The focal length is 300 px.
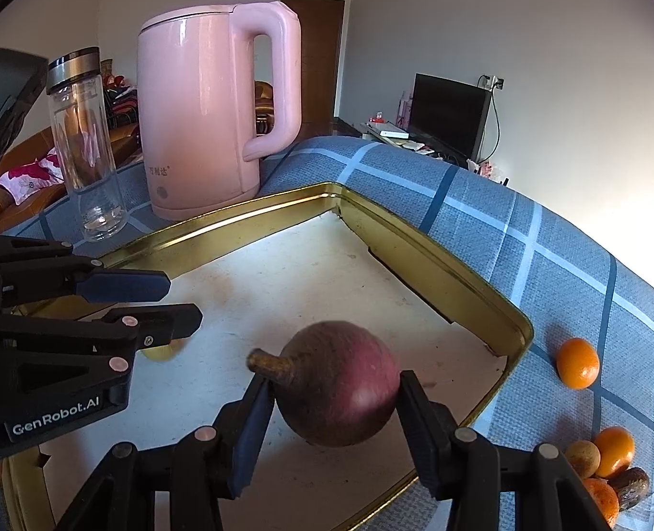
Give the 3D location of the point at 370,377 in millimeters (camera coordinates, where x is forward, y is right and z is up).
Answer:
(87, 14, -35)

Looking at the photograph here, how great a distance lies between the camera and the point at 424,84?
1682mm

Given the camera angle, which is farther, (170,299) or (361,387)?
(170,299)

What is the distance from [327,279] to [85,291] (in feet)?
0.53

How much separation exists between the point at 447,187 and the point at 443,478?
0.927ft

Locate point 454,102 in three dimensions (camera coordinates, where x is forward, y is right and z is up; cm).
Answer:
(145.1, 74.2, 100.3)

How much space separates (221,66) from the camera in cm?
21.5

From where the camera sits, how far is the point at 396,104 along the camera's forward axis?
7.871ft

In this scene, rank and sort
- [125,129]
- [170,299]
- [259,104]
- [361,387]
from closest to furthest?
[361,387] → [170,299] → [125,129] → [259,104]

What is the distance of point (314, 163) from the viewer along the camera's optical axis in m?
0.33

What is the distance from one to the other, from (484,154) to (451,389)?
1.70 meters

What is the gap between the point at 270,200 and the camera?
220 mm

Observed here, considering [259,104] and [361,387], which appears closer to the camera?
[361,387]

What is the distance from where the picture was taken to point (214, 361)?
0.509 ft

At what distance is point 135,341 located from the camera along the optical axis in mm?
91

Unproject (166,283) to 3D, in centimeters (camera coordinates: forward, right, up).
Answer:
(15.3, -9.4, -0.8)

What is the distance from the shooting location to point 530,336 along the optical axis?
0.13 meters

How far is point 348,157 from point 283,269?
17.8 centimetres

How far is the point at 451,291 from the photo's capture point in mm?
182

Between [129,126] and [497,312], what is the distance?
3803 millimetres

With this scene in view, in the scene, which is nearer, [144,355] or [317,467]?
[317,467]

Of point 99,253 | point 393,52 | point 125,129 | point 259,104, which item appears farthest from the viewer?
point 259,104

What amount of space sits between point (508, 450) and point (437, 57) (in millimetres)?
2441
